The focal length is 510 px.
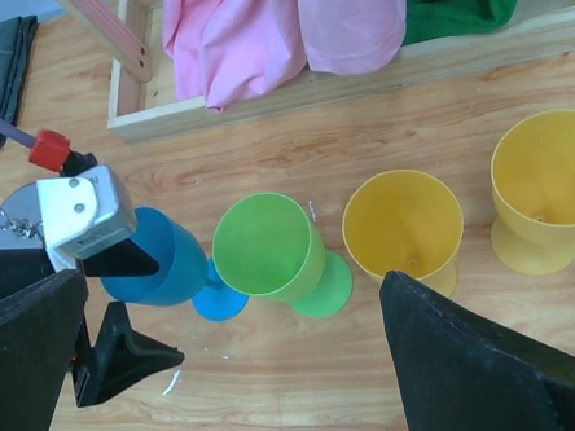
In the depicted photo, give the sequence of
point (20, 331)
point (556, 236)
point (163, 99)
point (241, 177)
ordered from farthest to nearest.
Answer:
point (163, 99) → point (241, 177) → point (556, 236) → point (20, 331)

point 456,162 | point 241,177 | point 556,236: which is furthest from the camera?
point 241,177

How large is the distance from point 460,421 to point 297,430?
43.8cm

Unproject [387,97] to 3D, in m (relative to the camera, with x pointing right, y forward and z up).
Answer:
(0.113, 0.583, 0.134)

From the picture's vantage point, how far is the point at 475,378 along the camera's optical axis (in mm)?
92

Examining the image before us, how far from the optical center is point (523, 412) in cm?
7.7

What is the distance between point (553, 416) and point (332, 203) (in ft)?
1.630

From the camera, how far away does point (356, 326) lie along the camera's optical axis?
1.686ft

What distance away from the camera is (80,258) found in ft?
0.981

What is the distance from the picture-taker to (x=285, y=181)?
591 millimetres

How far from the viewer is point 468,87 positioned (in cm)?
55.7

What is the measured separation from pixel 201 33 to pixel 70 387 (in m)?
0.487

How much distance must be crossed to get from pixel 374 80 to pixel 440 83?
72mm

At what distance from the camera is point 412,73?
557mm

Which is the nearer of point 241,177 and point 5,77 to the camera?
point 241,177

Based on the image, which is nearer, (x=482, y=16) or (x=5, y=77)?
(x=482, y=16)

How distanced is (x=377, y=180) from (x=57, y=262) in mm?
229

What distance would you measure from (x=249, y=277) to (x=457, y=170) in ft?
0.833

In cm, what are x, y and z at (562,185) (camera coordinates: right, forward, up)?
(21.8, 41.4, 2.4)

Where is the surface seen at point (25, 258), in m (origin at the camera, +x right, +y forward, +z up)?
(-0.170, 0.313, -0.028)

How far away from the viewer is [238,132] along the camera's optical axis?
0.635 metres

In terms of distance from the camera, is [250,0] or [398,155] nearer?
[250,0]

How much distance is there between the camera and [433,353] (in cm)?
11.2
